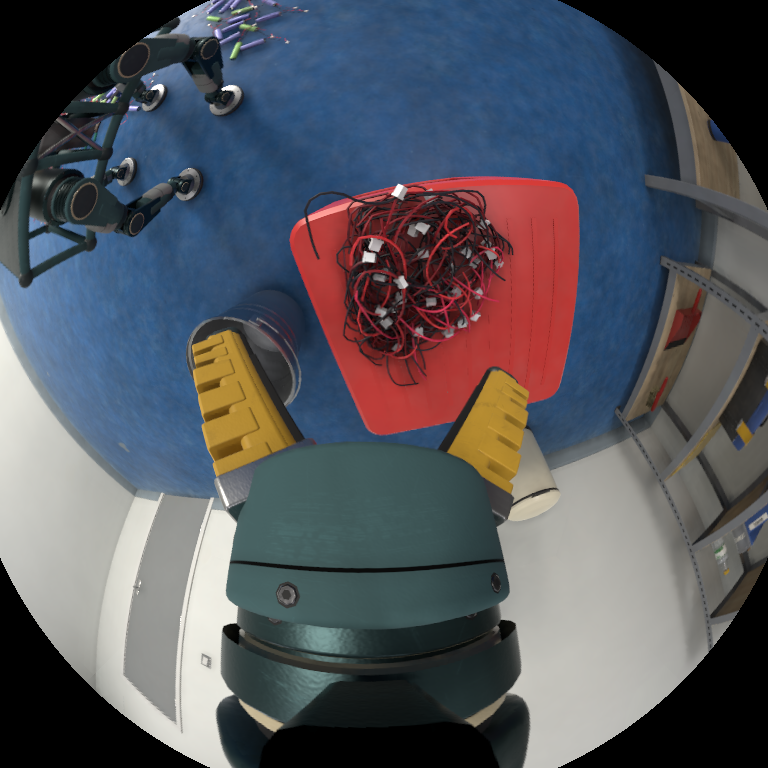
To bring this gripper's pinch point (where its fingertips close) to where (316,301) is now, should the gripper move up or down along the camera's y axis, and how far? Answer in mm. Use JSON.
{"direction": "up", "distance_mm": 67}

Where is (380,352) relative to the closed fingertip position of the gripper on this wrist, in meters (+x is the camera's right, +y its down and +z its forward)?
(0.005, -0.023, 0.118)

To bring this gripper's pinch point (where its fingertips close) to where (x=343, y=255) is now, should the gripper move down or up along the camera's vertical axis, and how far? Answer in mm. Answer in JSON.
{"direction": "up", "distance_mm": 91}

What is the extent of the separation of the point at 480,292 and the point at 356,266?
10.7 centimetres

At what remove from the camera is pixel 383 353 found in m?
0.23

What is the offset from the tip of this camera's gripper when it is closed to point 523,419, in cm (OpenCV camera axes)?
(6.3, 2.0, -2.9)

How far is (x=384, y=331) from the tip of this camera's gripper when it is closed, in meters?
0.11

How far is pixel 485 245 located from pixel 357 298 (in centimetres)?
11.1

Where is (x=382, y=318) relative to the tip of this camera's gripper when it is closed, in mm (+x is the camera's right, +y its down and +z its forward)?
(7, -46, 79)

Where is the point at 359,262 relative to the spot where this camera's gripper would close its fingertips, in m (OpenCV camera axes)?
(-0.008, -0.076, 0.040)

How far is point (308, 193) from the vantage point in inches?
18.62

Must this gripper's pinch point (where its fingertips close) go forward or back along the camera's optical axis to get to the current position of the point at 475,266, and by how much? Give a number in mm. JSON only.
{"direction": "forward", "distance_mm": 66}

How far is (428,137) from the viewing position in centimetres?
38.7

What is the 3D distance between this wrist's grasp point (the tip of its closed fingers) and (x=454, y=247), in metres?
0.12

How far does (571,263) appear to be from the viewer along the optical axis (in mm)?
182

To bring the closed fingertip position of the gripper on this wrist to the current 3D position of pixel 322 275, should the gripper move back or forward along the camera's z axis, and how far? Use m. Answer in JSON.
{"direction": "forward", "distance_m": 0.079}

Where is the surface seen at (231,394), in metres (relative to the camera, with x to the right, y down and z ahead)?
(-0.046, 0.003, 0.067)

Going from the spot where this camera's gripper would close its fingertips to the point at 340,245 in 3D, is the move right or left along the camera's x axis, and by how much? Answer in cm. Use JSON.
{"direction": "left", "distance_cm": 2.7}

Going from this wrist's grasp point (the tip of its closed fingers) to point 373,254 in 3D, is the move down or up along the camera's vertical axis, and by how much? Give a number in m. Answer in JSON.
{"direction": "up", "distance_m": 0.080}

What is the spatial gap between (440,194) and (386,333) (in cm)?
13.0
